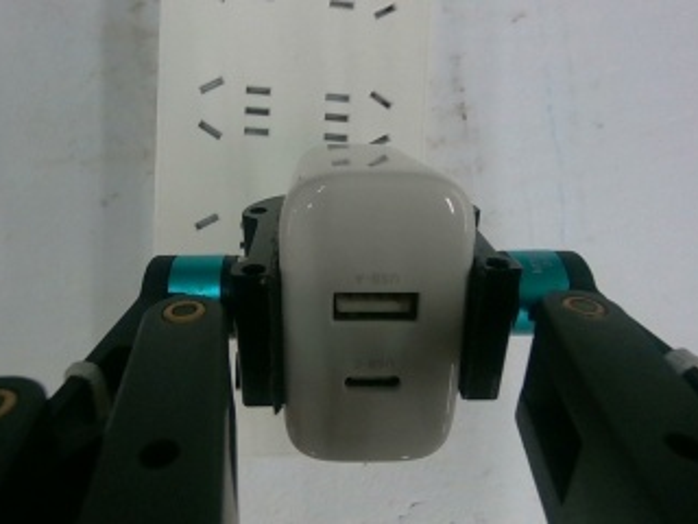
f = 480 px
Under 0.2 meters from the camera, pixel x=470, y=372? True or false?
True.
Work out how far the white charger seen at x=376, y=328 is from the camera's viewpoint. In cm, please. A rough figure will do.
8 centimeters.
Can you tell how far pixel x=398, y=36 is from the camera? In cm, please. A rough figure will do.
15 centimeters.
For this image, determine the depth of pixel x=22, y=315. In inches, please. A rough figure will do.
6 inches.
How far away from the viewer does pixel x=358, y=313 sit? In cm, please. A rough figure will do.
8 centimeters.
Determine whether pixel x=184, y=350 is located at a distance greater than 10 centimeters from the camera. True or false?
False.
